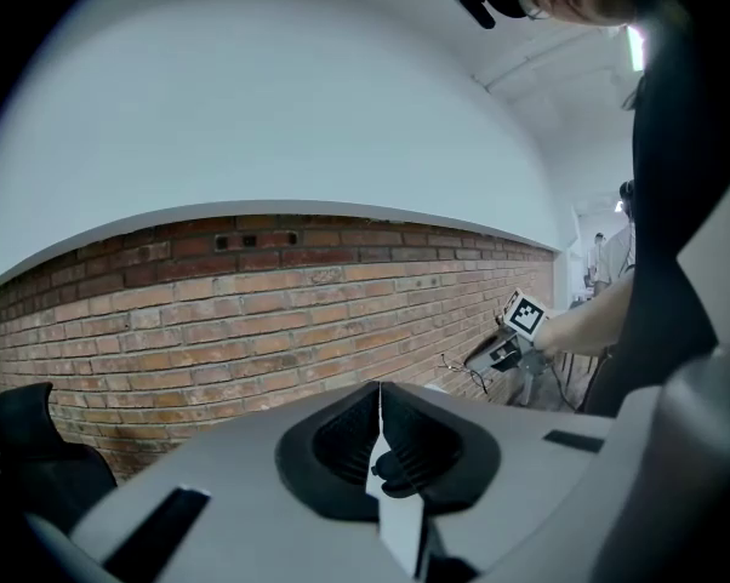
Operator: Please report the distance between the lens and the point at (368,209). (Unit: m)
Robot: Roughly 0.487 metres.
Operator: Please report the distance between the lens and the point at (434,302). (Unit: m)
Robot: Roughly 0.754 metres.
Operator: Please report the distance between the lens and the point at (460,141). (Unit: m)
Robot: Roughly 0.644 metres.
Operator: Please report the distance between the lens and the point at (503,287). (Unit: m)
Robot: Roughly 1.052 metres.
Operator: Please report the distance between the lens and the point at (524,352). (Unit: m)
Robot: Roughly 0.267 metres.
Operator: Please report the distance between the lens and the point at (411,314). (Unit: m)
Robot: Roughly 0.700 metres.
